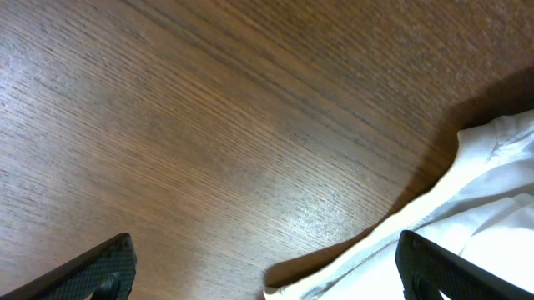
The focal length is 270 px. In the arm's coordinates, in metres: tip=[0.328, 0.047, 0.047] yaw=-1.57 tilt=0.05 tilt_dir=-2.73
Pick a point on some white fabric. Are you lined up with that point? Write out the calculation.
White fabric: at (473, 215)
Going straight down, the gripper lands at: (264, 160)
Gap right in the image ~ 0.121 m
Gap up in the image ~ -0.032 m
Image right, in the arm's axes = (cos(yaw), sin(yaw)) = (cos(-1.57), sin(-1.57)) = (0.001, -1.000)
Image up, in the arm's axes = (-sin(yaw), cos(yaw)) = (1.000, 0.001)
Move = gap right * image right + gap up * image up = 0.121 * (0.001, -1.000) + (-0.032) * (1.000, 0.001) = (-0.032, -0.121) m
New position = tip + move = (0.328, 0.047) + (-0.032, -0.121) = (0.296, -0.074) m
Distance to move = sqrt((-0.032)**2 + (-0.121)**2) = 0.125 m
Lined up (within 0.02 m)? 0.125 >= 0.02, so no
